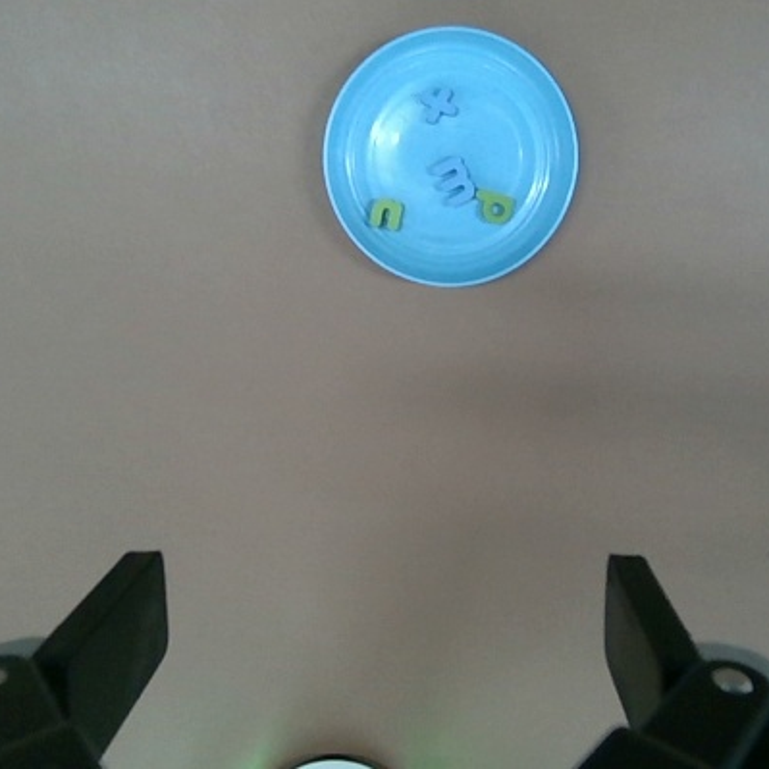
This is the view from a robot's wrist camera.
Question: Before I do anything, I need to know how wide the blue plate is.
Answer: 19.8cm

Question: From this vantage point, how far off is the blue plate?
Answer: 60.0cm

